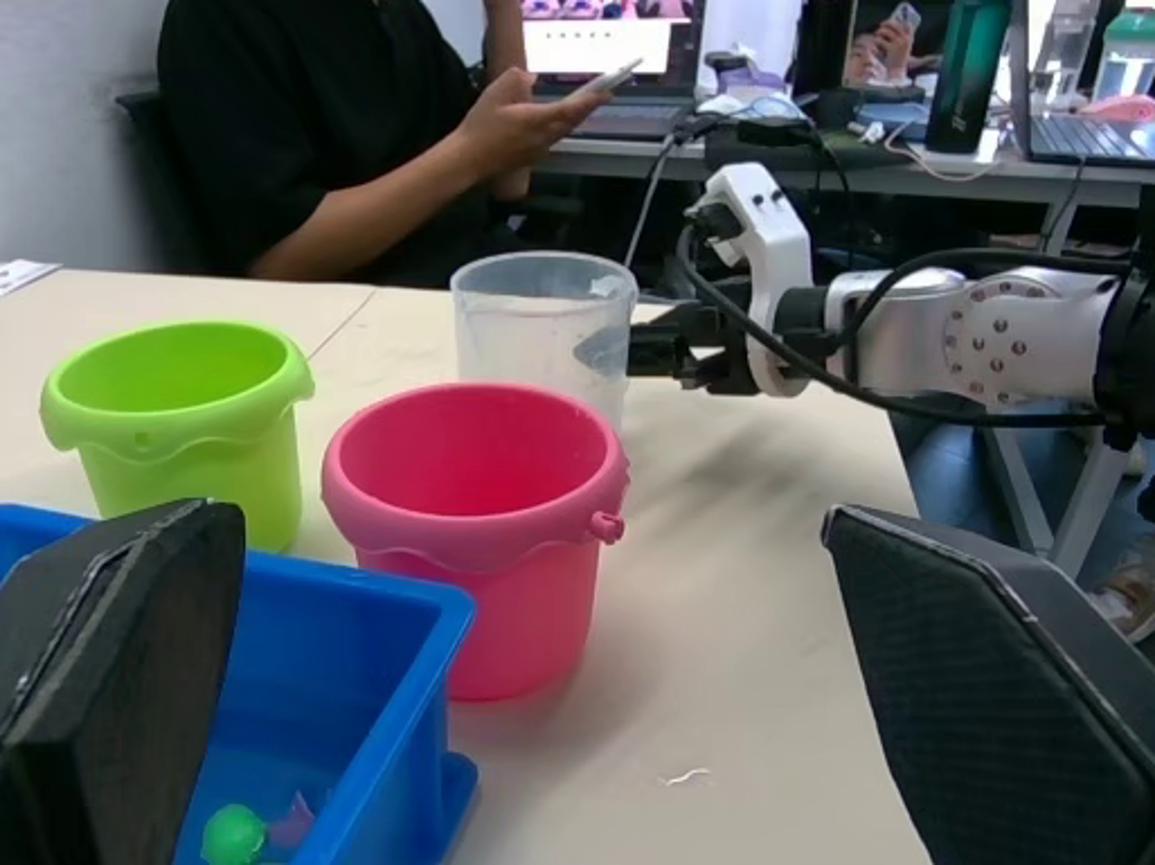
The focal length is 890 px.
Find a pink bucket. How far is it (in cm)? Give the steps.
Location: (476, 487)
Endpoints: (412, 392), (584, 637)
Apparent span = sqrt((584 - 412)**2 + (637 - 392)**2) = 299 px
Real span ~ 12.9 cm
Distance from the camera = focal length * real span / apparent span = 890 * 12.9 / 299 = 38.4 cm
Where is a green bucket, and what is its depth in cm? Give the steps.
Location: (201, 431)
Endpoints: (42, 417), (295, 440)
Apparent span = sqrt((295 - 42)**2 + (440 - 417)**2) = 254 px
Real span ~ 10.9 cm
Distance from the camera = focal length * real span / apparent span = 890 * 10.9 / 254 = 38.2 cm
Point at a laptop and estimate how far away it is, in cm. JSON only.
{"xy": [595, 14], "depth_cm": 142.7}
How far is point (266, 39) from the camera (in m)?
0.94
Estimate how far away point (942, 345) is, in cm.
41.0
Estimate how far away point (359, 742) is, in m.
0.31
